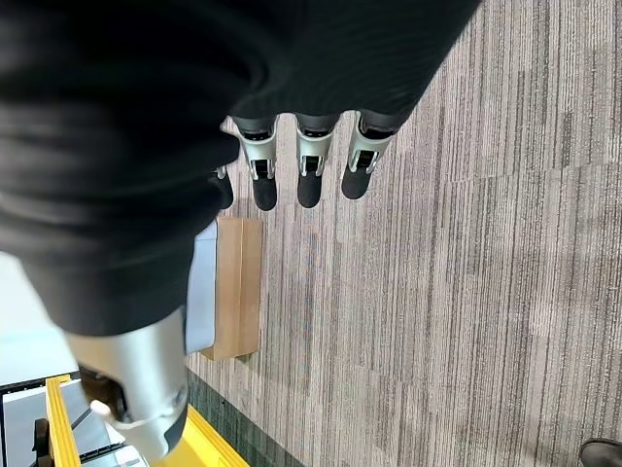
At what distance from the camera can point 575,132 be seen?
1.445ft

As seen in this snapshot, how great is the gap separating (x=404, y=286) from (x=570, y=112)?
381 mm

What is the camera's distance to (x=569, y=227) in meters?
0.455

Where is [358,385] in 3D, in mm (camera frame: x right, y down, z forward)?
(150, 334, 749)

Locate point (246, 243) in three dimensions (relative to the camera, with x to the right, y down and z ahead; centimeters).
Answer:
(-15.6, -1.4, 95.4)

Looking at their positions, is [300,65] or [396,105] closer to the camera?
[300,65]

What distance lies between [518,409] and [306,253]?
0.541m

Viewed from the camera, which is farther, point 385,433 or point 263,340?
point 263,340

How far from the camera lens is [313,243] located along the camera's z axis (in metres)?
0.823

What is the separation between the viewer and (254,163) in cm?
15.7

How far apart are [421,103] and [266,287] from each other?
0.654 meters

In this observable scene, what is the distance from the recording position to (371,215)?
26.98 inches

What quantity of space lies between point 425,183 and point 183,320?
0.609m

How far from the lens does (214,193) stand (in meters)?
0.063

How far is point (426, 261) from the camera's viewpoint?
60.5 centimetres

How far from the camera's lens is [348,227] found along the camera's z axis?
0.735m

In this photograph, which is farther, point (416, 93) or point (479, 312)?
point (479, 312)

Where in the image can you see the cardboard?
(236, 288)
